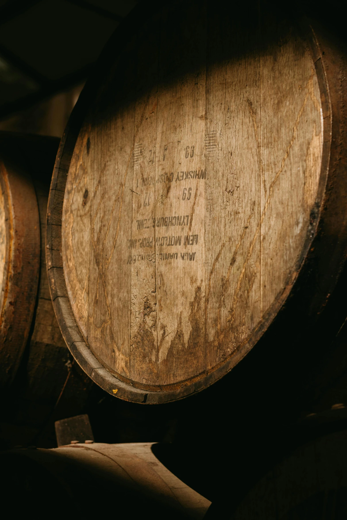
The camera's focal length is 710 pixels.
> Distance of the wooden plank at pixel 145,217 from the lens? I need it in meters.
0.961 m
> How long do you think the wooden plank at pixel 145,217 is? I need it in meters.
0.480 m
